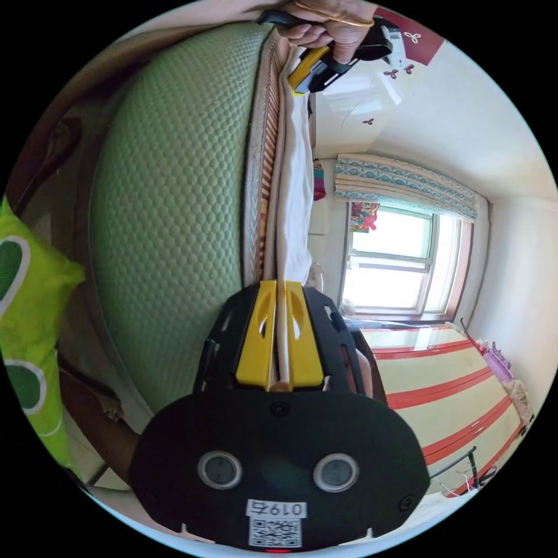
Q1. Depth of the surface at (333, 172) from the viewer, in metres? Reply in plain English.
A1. About 1.93 metres.

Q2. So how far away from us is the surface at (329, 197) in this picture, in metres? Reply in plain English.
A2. Approximately 2.08 metres.

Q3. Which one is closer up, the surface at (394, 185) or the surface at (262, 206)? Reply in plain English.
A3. The surface at (262, 206) is closer to the camera.

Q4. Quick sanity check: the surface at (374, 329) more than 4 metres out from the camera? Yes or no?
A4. no

